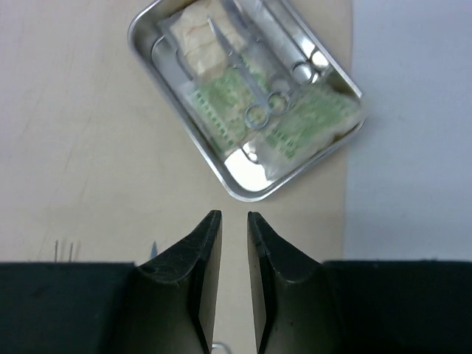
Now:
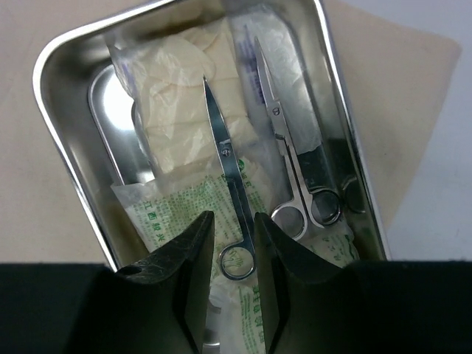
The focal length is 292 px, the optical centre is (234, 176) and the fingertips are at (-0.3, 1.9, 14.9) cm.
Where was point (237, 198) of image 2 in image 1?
[244, 78]
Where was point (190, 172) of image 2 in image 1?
[214, 71]
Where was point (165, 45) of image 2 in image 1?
[185, 10]
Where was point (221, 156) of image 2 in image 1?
[229, 57]
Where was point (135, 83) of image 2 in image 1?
[174, 34]
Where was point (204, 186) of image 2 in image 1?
[224, 76]
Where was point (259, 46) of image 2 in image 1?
out of view
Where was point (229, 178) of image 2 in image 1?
[237, 68]
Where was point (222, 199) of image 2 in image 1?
[236, 80]
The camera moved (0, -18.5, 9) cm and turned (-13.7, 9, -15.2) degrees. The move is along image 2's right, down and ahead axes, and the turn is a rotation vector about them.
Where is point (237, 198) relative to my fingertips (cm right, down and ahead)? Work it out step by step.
Match in image 1: (244, 78)
Lens distortion: small
With the camera's turn undone = (244, 78) rotated by (13.7, -9, 15.2) degrees = (235, -7)
Parallax in y = -7 - 198 = -205 px
Pixels from centre = -7 - 176 = -183 px
Depth = (focal length · move down - pixels from centre · move ahead) / parallax = (292 · (-18.5) - (-183) · 9) / (-205) = (-5402 - (-1647)) / (-205) = -3755 / (-205) = 18.3 cm
Right of the camera = (x - centre x) · depth / focal length = (237 - 234) · 18.3 / 292 = 0.2 cm
Down from the camera = (y - centre y) · depth / focal length = (198 - 176) · 18.3 / 292 = 1.4 cm
Offset = (right, down, depth) - fingertips = (0.2, 1.4, 18.3) - (-0.3, 1.9, 14.9) = (0.5, -0.5, 3.4) cm
Between the fingers? no
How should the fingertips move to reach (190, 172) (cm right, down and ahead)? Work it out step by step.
Match in image 1: (214, 71)
Lens distortion: small
With the camera's turn undone = (214, 71) rotated by (13.7, -9, 15.2) degrees = (205, -28)
Parallax in y = -28 - 172 = -200 px
Pixels from centre = -28 - 176 = -204 px
Depth = (focal length · move down - pixels from centre · move ahead) / parallax = (292 · (-18.5) - (-204) · 9) / (-200) = (-5402 - (-1836)) / (-200) = -3566 / (-200) = 17.8 cm
Right of the camera = (x - centre x) · depth / focal length = (190 - 234) · 17.8 / 292 = -2.7 cm
Down from the camera = (y - centre y) · depth / focal length = (172 - 176) · 17.8 / 292 = -0.2 cm
Offset = (right, down, depth) - fingertips = (-2.7, -0.2, 17.8) - (-0.3, 1.9, 14.9) = (-2.4, -2.1, 2.9) cm
Between the fingers? no
